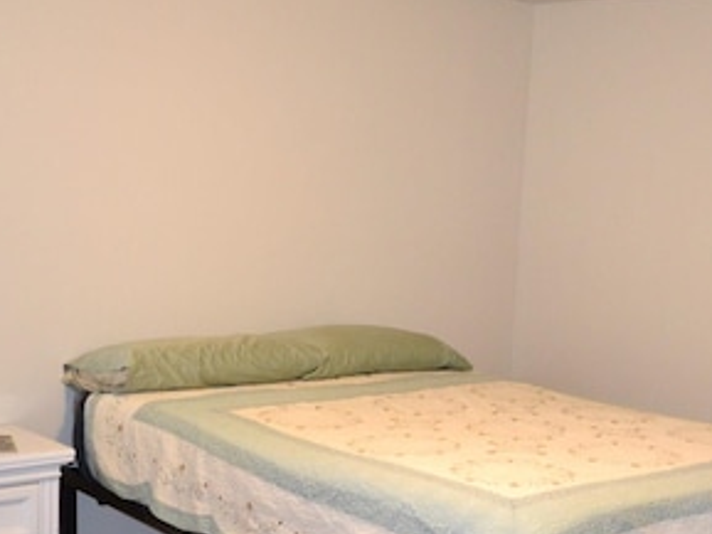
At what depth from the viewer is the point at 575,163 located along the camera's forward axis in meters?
4.93

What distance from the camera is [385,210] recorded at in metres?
4.72

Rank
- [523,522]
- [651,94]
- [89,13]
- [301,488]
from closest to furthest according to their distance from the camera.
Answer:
[523,522] → [301,488] → [89,13] → [651,94]

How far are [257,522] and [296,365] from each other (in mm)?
1056

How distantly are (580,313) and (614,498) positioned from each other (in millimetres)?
2302

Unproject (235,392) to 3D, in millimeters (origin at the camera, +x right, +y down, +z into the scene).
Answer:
(-376, 395, 3767)

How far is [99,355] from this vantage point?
381 centimetres

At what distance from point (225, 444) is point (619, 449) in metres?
1.06

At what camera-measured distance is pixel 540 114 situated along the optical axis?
509 centimetres

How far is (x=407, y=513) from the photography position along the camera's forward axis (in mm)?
2644

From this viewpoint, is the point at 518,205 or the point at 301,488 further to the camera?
the point at 518,205

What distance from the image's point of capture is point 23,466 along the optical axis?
3.40m

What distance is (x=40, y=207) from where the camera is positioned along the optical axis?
3.86 meters

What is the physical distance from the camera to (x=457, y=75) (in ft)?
16.0

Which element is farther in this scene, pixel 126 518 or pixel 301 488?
pixel 126 518

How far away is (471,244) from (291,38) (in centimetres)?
119

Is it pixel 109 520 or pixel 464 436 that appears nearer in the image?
pixel 464 436

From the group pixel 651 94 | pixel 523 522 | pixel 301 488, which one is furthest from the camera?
pixel 651 94

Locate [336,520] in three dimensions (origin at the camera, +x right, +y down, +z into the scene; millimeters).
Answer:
(-46, 600, 2809)

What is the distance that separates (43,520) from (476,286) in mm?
2216

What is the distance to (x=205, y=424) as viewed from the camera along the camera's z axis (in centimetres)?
337

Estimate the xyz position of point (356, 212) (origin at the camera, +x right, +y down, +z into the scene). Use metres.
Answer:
(0.00, -0.20, 4.63)

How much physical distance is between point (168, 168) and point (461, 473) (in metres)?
1.79
